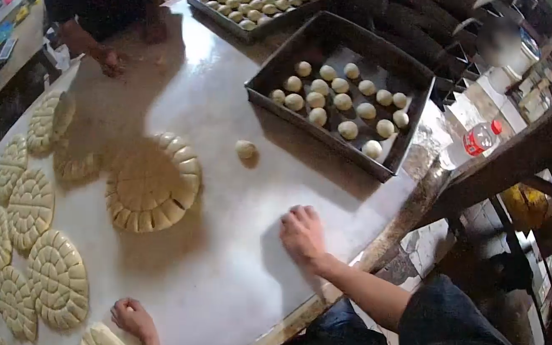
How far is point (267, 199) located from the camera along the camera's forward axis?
566 millimetres

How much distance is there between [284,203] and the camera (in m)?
0.561

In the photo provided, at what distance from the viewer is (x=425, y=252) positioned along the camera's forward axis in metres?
1.372

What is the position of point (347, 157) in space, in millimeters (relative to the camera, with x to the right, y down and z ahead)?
(165, -35, 577)

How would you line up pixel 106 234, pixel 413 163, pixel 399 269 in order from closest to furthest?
pixel 106 234, pixel 413 163, pixel 399 269

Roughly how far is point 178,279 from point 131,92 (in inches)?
22.30

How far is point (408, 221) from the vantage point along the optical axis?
56.0cm

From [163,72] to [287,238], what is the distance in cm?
61.1

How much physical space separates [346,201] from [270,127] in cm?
25.0

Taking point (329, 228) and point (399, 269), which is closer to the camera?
point (329, 228)

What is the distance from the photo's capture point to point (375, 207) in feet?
1.849

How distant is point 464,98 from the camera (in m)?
1.706

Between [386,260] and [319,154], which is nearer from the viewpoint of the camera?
[319,154]

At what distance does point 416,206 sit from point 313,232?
0.944ft

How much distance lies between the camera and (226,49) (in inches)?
29.65

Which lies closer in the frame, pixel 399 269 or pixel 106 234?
pixel 106 234

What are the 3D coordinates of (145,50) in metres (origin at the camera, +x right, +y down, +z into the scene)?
(-0.435, -0.420, 0.720)

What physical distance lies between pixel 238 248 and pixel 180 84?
49.7 cm

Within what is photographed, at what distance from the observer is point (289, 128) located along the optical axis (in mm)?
598

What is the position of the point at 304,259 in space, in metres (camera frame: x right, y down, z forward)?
(0.056, 0.171, 0.484)

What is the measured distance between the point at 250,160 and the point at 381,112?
15.08 inches

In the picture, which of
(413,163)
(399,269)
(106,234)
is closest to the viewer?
(106,234)

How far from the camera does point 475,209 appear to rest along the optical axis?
54.61 inches
